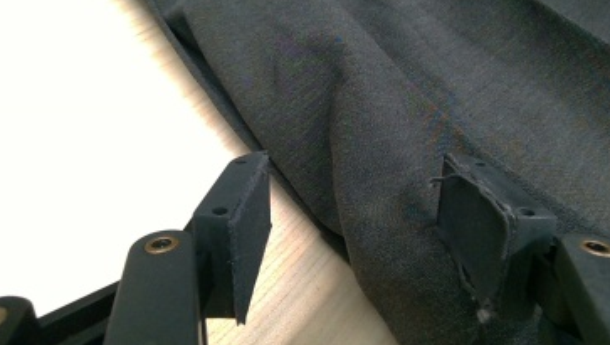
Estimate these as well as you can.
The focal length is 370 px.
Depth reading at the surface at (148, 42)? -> Seen from the camera, the surface at (148, 42) lies at a depth of 17.0 cm.
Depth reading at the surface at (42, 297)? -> Seen from the camera, the surface at (42, 297) lies at a depth of 11.4 cm.
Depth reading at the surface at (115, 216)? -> Seen from the camera, the surface at (115, 216) lies at a depth of 12.9 cm.
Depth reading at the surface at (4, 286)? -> Seen from the camera, the surface at (4, 286) lies at a depth of 11.4 cm.
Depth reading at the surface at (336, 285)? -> Seen from the camera, the surface at (336, 285) lies at a depth of 12.8 cm.
